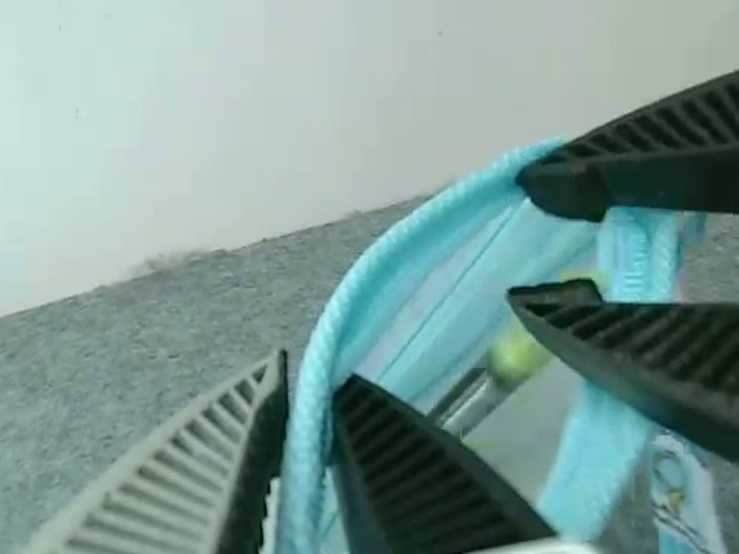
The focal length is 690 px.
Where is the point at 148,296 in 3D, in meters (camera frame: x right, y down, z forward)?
(-0.145, 0.013, 0.457)

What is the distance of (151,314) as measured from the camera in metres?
0.439

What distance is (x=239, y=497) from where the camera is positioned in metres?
0.094

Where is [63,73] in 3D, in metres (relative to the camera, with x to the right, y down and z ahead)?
(-0.182, -0.122, 0.410)

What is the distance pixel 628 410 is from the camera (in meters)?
0.115

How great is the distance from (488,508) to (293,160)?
0.435m

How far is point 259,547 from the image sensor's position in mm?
98

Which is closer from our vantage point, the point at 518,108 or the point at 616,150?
the point at 616,150

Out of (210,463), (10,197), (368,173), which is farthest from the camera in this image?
(368,173)

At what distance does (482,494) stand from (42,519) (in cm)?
29.1

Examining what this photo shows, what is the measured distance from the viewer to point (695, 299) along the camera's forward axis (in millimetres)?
407

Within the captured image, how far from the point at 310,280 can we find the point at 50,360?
162 mm

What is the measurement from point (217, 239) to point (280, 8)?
167mm

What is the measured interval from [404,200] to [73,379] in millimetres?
271

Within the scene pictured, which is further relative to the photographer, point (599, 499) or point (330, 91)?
point (330, 91)

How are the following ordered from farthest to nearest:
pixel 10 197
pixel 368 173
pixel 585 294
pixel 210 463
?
pixel 368 173
pixel 10 197
pixel 585 294
pixel 210 463

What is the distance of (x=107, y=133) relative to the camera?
1.433 feet

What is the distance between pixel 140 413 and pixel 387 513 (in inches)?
12.15

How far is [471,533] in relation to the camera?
8.3cm

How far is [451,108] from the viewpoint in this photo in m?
0.535

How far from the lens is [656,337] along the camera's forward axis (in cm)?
11.0

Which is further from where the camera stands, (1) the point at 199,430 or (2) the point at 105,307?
(2) the point at 105,307

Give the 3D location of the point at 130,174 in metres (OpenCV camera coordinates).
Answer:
(-0.158, -0.068, 0.456)
